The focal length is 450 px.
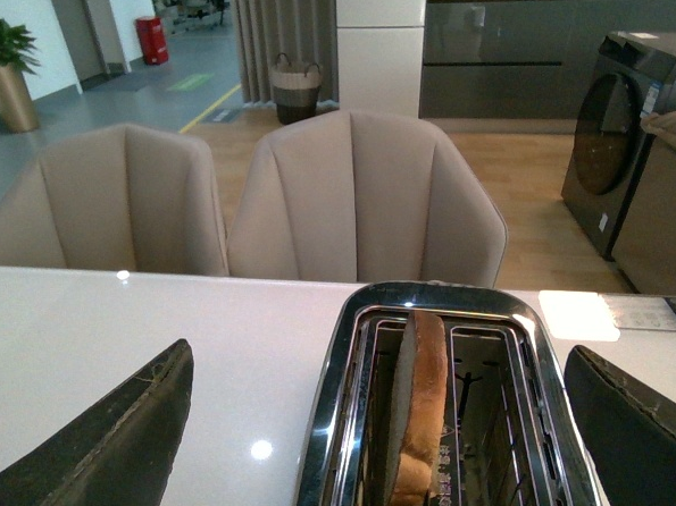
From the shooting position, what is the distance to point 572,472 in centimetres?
23.0

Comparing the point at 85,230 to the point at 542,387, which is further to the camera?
the point at 85,230

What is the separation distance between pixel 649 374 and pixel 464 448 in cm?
30.1

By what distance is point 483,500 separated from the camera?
34.3 cm

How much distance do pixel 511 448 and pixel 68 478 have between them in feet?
0.904

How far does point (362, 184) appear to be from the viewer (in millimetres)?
868

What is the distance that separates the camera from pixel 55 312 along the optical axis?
666 mm

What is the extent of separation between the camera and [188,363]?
0.096 metres

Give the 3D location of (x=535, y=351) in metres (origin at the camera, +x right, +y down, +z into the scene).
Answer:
(0.133, 0.066, 0.302)

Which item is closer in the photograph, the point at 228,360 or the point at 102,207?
the point at 228,360

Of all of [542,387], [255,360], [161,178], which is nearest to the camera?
[542,387]

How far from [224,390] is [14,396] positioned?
25.2 centimetres

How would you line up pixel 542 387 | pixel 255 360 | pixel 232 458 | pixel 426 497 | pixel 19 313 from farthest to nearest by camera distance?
pixel 19 313, pixel 255 360, pixel 232 458, pixel 542 387, pixel 426 497

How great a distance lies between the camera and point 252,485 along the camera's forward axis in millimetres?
433

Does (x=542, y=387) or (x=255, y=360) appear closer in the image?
(x=542, y=387)

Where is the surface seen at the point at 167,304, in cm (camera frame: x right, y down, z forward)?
(-25.4, 7.7, 67.4)

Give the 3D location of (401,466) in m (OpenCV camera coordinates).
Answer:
(0.032, 0.106, 0.223)

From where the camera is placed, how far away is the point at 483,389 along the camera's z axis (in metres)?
0.350

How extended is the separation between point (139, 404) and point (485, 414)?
34.2 centimetres

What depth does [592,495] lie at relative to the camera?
0.219 m

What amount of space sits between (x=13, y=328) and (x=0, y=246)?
9.79 inches

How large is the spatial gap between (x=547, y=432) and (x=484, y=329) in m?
0.084

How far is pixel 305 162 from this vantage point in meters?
0.834
